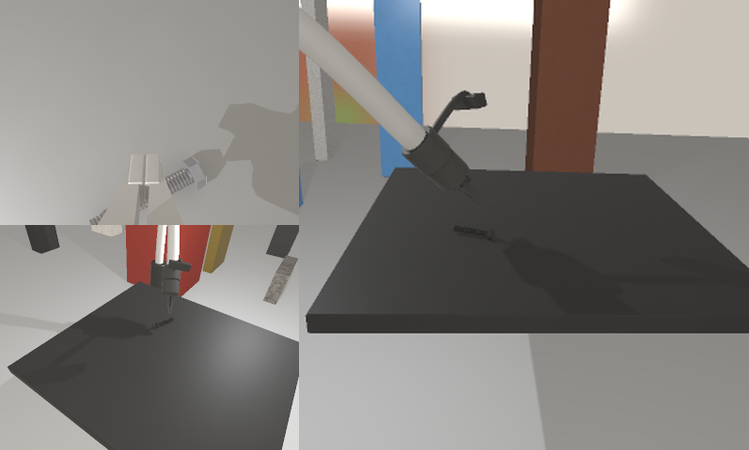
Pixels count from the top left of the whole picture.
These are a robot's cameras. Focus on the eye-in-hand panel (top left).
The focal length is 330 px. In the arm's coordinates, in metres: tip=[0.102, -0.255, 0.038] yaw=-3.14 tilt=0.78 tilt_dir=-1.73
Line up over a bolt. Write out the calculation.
Bolt: at (176, 182)
Where the gripper would land if it went straight down: (137, 170)
Gap right in the picture: about 0.024 m
Gap up in the picture: about -0.009 m
Picture right, in the arm's axes = (cos(yaw), sin(yaw)) = (cos(-3.14), sin(-3.14)) = (-1.000, -0.002)
Picture up, in the arm's axes = (-sin(yaw), cos(yaw)) = (0.002, -1.000)
Move = gap right * picture right + gap up * picture up = 0.024 * (-1.000, -0.002) + (-0.009) * (0.002, -1.000) = (-0.024, 0.009) m
Target = tip + move = (0.102, -0.255) + (-0.024, 0.009) = (0.078, -0.246) m
Distance to move = sqrt((-0.024)^2 + 0.009^2) = 0.026 m
Lined up before the move (within 0.02 m)? 0.026 >= 0.02, so no
